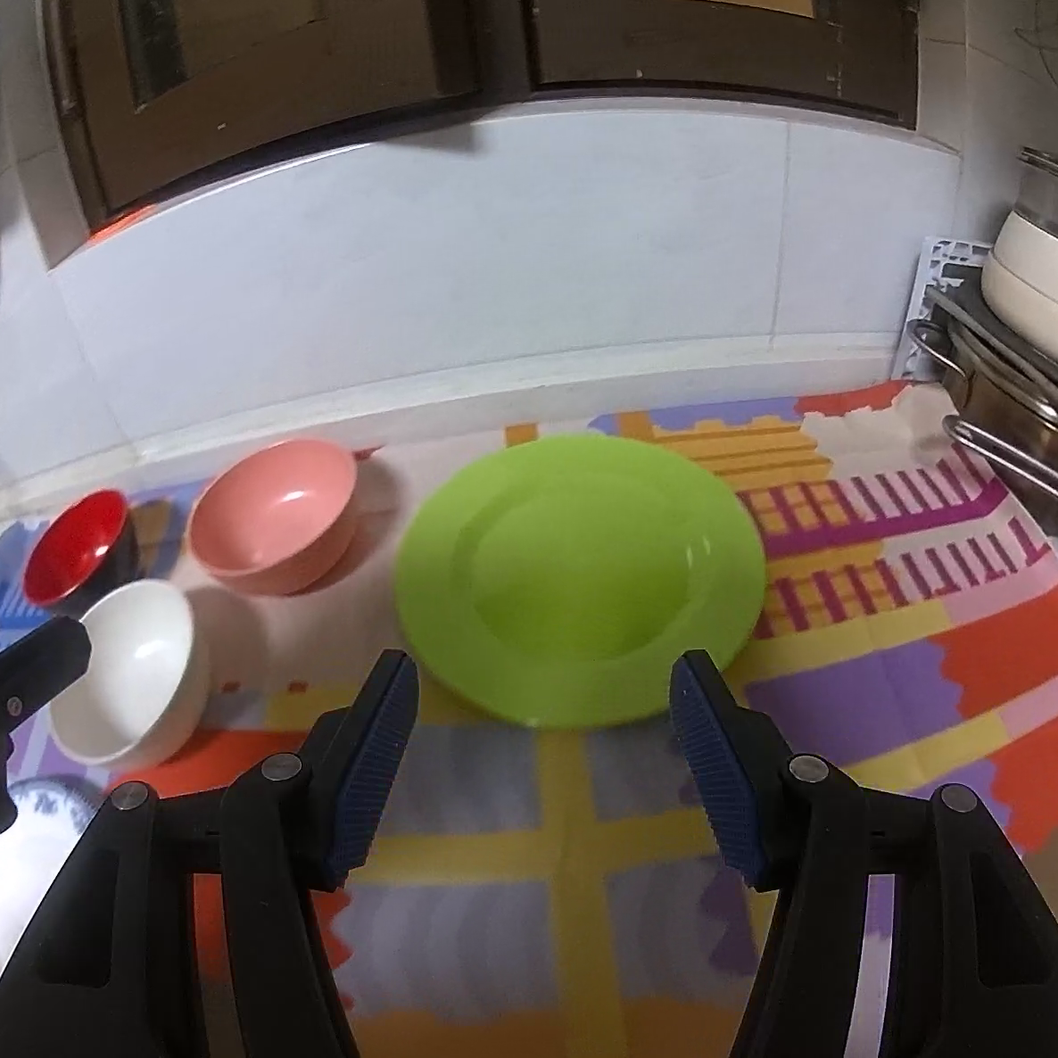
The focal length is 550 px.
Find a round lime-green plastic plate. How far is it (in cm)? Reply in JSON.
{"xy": [581, 576], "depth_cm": 31.4}
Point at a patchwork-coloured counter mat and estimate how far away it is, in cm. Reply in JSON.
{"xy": [875, 683], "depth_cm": 24.5}
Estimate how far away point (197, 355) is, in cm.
35.1
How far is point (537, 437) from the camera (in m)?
0.399
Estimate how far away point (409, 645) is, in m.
0.296
